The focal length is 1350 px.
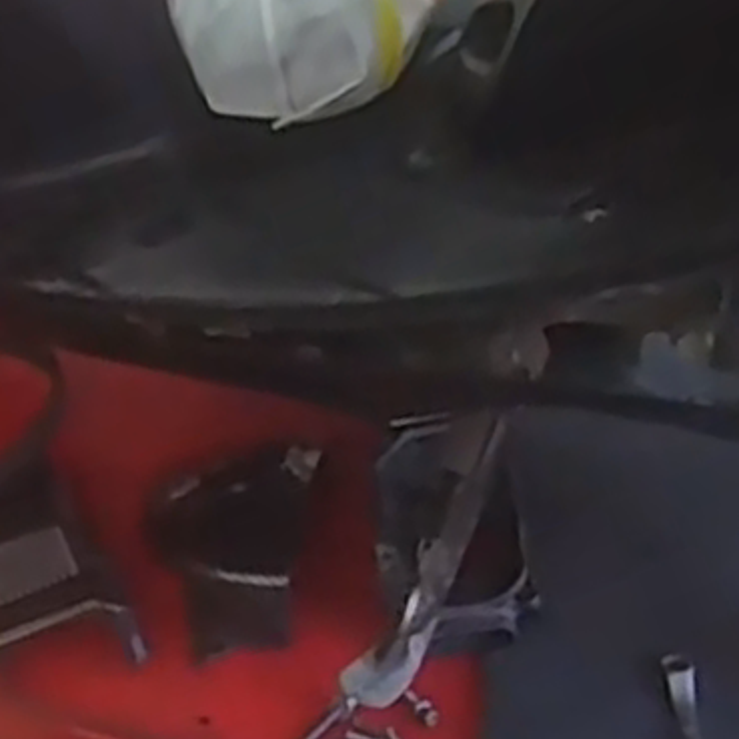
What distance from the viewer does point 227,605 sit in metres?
0.82

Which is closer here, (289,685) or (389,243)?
(389,243)

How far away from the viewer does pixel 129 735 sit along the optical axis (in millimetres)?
784

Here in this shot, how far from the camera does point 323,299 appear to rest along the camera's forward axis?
638 mm

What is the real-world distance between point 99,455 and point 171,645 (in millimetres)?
198

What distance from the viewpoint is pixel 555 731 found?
0.79 metres

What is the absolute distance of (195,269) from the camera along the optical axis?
26.80 inches

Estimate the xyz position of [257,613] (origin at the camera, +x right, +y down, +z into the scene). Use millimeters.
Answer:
(-69, 149, 817)

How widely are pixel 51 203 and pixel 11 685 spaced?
0.933 ft

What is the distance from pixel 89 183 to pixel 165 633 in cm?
27.5

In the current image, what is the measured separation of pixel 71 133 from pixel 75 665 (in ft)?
1.05

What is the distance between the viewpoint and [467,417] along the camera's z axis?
2.212ft

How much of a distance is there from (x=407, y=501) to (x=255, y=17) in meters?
0.34

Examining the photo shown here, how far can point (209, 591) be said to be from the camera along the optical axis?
825mm

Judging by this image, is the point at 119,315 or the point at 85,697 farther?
the point at 85,697

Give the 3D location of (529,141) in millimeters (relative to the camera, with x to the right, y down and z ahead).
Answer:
(77, -110, 667)

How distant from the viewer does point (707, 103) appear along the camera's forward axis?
60.1 centimetres

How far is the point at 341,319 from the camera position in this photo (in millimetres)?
638

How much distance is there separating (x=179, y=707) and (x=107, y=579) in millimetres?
92

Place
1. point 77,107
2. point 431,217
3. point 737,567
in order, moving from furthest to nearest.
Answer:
1. point 737,567
2. point 77,107
3. point 431,217

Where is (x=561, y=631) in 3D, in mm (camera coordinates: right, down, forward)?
(117, 160, 828)

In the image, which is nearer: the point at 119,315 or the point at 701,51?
the point at 701,51

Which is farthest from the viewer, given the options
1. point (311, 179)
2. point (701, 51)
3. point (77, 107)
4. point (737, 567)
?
point (737, 567)
